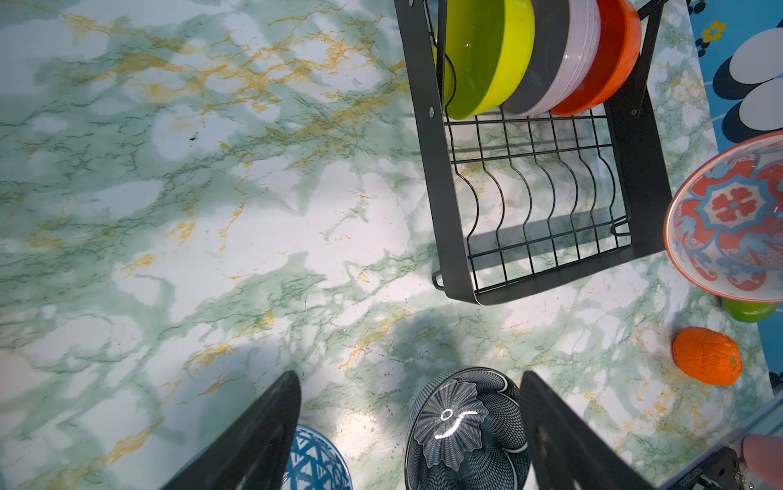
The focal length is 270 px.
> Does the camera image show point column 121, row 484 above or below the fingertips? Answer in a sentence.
In the camera image, point column 121, row 484 is below the fingertips.
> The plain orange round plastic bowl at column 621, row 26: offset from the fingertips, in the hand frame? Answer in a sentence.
To land the fingertips on the plain orange round plastic bowl at column 621, row 26, translate the gripper 196 mm to the right, 131 mm up and 236 mm forward.
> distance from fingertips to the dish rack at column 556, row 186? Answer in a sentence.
The gap between the jaw tips and the dish rack at column 556, row 186 is about 336 mm.
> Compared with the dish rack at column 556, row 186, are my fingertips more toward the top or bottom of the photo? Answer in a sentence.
The fingertips are nearer the bottom of the photo than the dish rack at column 556, row 186.
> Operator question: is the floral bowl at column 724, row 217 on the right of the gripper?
Yep.
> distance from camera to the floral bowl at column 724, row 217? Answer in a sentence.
The range from the camera to the floral bowl at column 724, row 217 is 235 mm.
